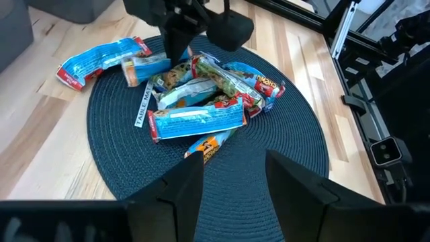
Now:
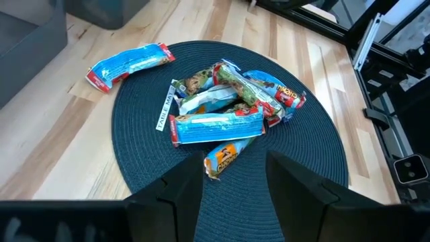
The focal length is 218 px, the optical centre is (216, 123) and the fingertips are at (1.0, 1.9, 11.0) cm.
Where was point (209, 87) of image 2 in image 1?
[188, 80]
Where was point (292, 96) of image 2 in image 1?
[271, 86]
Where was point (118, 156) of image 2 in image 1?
[96, 155]
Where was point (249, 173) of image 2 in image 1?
[232, 164]
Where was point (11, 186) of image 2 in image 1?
out of view
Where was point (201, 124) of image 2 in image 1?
[181, 118]
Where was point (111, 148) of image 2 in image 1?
[88, 147]
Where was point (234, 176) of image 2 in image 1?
[217, 168]
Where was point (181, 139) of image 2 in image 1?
[160, 134]
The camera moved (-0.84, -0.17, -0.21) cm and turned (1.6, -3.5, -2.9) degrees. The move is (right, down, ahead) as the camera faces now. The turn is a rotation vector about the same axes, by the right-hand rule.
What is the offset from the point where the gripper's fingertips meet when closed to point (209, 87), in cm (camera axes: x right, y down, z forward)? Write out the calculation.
In image 1: (188, 80)
Lens distortion: small
Corrected for the turn = (188, 80) rotated by (-1.6, 3.5, 2.9) degrees = (204, 86)
Shift in x = 204 - 209 = -5 px, too small to triangulate
Depth by eye ≈ 33.4 cm
Right of the camera = (x - centre x) · depth / focal length = (209 - 216) · 33.4 / 218 = -1.1 cm
Down from the camera = (y - centre y) · depth / focal length = (87 - 123) · 33.4 / 218 = -5.5 cm
Offset = (right, down, depth) - fingertips = (-1.1, -5.5, 33.4) - (1.0, 1.9, 11.0) = (-2.1, -7.4, 22.4) cm
Is that point where the fingertips would close? no
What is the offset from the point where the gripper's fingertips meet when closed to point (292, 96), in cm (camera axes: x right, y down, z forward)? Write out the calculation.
In image 1: (271, 86)
Lens distortion: small
Corrected for the turn = (271, 86) rotated by (-1.6, 3.5, 2.9) degrees = (287, 95)
Shift in x = 287 - 292 = -5 px, too small to triangulate
Depth by eye ≈ 32.4 cm
Right of the camera = (x - centre x) · depth / focal length = (292 - 216) · 32.4 / 218 = 11.3 cm
Down from the camera = (y - centre y) · depth / focal length = (96 - 123) · 32.4 / 218 = -4.0 cm
Offset = (right, down, depth) - fingertips = (11.3, -4.0, 32.4) - (1.0, 1.9, 11.0) = (10.3, -5.9, 21.4) cm
Is that point where the fingertips would close? no
